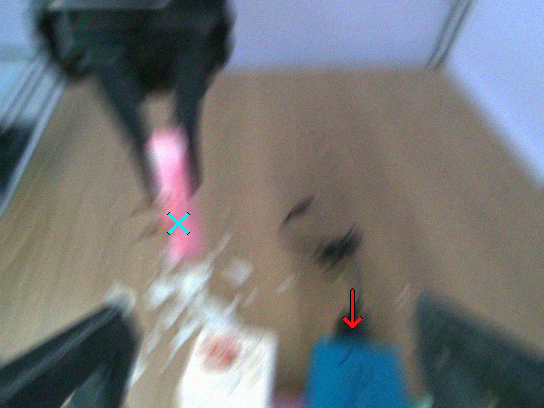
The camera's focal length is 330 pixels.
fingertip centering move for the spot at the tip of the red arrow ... 2.6 inches right and 5.7 inches down
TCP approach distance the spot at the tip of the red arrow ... 5.3 inches
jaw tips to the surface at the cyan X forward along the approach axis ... 2.9 inches
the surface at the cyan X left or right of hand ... left
